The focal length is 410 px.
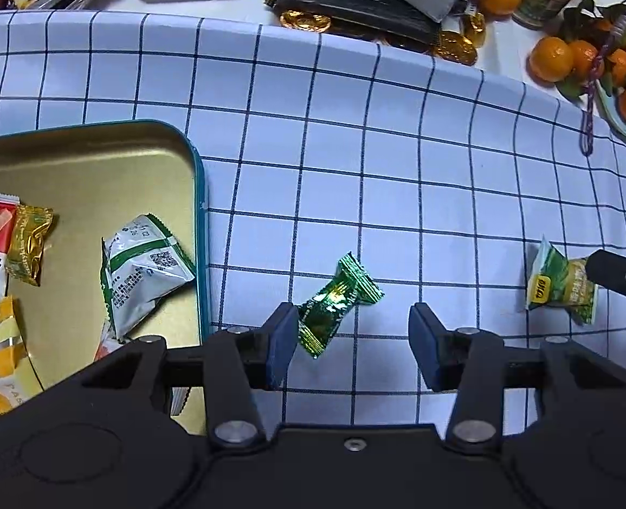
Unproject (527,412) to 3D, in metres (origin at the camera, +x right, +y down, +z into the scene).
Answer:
(0.145, 0.114, 0.237)

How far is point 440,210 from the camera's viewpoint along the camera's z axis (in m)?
0.267

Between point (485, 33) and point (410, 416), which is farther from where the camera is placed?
point (485, 33)

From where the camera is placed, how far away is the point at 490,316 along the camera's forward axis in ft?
0.830

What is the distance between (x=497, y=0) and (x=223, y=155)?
26.4 centimetres

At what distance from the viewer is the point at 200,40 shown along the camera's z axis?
0.234 metres

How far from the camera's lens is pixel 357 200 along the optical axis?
264 mm

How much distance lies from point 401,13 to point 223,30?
0.464ft

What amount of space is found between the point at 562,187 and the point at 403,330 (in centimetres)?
18.1

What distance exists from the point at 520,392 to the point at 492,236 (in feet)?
0.373

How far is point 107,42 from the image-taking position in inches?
8.93

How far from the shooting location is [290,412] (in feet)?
0.754

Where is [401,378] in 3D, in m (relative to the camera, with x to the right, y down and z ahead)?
(0.053, 0.078, 0.240)

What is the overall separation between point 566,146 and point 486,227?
122mm

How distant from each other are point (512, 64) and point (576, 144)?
9.2cm

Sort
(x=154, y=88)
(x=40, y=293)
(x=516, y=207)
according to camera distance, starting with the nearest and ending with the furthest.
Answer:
(x=40, y=293) → (x=154, y=88) → (x=516, y=207)

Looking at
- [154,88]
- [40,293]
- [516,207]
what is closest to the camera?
[40,293]

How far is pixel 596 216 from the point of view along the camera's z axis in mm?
277

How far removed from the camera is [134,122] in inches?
8.83

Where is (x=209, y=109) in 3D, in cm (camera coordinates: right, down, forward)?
(-7.3, -9.7, 26.0)

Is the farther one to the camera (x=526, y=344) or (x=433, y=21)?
(x=433, y=21)

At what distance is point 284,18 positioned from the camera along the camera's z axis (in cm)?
27.0

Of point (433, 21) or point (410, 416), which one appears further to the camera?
point (433, 21)
